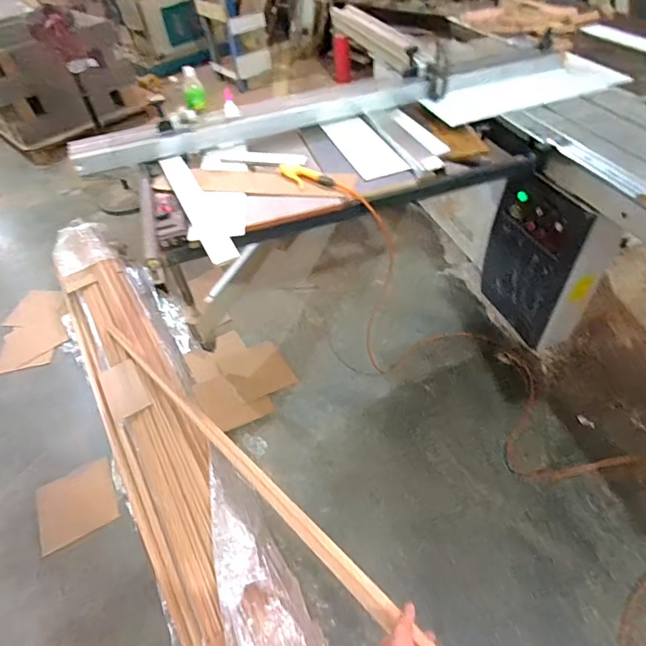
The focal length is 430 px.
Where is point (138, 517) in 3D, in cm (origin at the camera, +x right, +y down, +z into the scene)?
(-61.0, 64.3, 142.9)

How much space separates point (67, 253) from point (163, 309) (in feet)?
1.975

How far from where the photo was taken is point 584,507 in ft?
4.543

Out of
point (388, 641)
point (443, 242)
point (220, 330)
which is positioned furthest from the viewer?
point (443, 242)

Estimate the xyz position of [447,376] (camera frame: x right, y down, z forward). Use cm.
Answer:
(50.9, 21.7, 176.3)

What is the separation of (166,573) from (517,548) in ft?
3.474

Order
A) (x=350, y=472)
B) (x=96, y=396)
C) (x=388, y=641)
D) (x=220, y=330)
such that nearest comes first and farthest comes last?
(x=388, y=641), (x=350, y=472), (x=96, y=396), (x=220, y=330)

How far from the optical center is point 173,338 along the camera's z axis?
1.959m

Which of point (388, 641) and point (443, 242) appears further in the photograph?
point (443, 242)

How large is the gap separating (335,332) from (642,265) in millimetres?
1465

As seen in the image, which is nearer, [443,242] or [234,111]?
[234,111]

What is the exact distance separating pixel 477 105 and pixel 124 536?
183.2 centimetres

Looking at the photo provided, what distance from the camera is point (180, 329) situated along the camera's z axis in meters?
2.019

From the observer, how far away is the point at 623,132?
4.327ft

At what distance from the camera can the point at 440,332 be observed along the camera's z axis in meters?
1.881

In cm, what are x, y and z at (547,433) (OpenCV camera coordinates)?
(81.9, 40.3, 157.4)

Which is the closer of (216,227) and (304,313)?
(216,227)

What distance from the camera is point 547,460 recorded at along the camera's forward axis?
4.917 feet

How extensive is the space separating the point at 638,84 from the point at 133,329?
2.234 m

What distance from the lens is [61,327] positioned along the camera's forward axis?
200.6 cm

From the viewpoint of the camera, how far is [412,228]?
7.683 feet

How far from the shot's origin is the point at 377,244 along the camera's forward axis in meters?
2.227

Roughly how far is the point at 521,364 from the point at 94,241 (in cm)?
208.5
